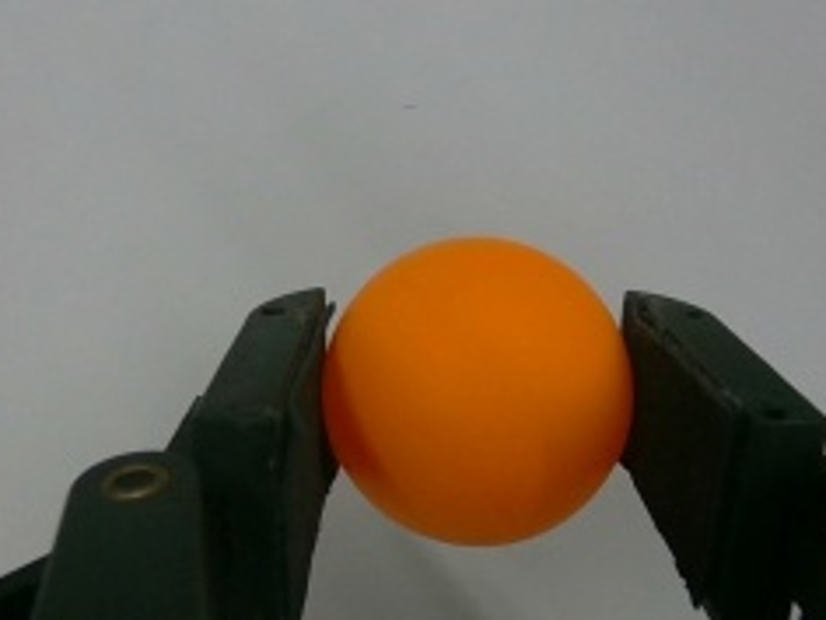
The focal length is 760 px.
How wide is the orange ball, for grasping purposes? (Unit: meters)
0.033
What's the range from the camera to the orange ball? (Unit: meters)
0.075
